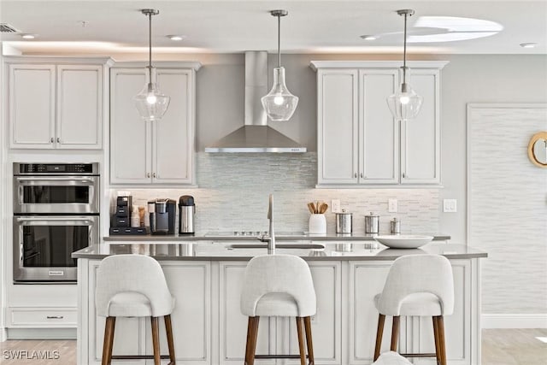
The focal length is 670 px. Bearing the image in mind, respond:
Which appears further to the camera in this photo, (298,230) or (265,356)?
(298,230)

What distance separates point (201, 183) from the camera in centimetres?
668

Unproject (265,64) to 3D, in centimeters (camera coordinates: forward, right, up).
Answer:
(649, -8, 113)

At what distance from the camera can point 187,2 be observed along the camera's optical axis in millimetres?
4574

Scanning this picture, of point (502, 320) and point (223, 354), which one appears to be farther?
point (502, 320)

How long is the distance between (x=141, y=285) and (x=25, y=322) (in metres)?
2.56

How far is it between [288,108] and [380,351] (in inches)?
68.7

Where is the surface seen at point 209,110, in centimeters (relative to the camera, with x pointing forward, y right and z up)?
(668, -63, 71)

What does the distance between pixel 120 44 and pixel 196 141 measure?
1.17 m

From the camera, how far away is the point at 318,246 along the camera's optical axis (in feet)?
16.5

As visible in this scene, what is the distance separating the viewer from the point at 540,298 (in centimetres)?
666

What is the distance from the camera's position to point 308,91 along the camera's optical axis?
6699mm

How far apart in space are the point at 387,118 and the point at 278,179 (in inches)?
48.3

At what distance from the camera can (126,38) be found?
5934mm

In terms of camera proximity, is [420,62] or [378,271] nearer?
[378,271]

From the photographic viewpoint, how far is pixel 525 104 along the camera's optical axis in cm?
665

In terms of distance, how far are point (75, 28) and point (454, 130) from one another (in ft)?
12.1

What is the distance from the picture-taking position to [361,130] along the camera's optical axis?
6355 millimetres

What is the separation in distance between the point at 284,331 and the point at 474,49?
350 centimetres

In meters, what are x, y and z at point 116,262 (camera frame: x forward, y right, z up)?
(4.02, -0.93, -0.48)

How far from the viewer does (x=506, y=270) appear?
21.9 feet
